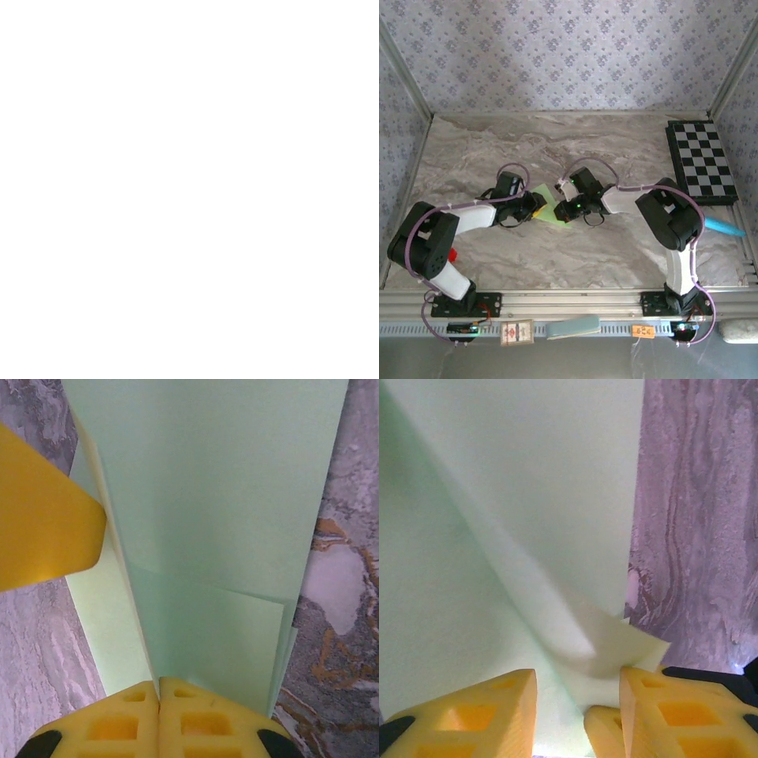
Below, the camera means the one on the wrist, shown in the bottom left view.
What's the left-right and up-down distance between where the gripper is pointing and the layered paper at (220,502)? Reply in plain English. To aim the arm at the layered paper at (220,502), jog it 1.9 cm right and 5.1 cm up.
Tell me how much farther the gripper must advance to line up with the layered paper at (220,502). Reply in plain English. Looking down the gripper's axis, the fingertips are behind the layered paper at (220,502) by 2.6 cm.
